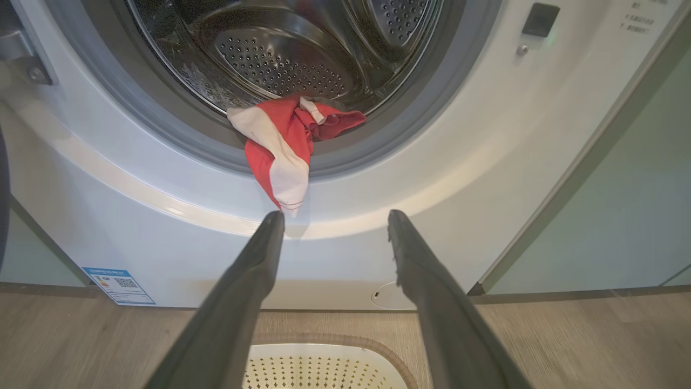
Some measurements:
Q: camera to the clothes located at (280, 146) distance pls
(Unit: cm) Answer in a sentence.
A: Looking through the camera, the clothes located at (280, 146) is about 26.0 cm away.
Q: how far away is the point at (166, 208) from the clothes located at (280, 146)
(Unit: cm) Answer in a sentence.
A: The distance from the clothes located at (280, 146) to the point at (166, 208) is 16.0 cm.
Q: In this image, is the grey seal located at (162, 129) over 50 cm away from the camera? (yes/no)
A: no
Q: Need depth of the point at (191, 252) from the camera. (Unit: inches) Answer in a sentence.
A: Along the camera's viewing axis, the point at (191, 252) is 13.7 in out.
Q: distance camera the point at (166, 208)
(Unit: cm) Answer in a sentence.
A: Seen from the camera, the point at (166, 208) lies at a depth of 30.1 cm.
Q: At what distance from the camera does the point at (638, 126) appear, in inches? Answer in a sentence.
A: The point at (638, 126) lies at roughly 9.8 in from the camera.
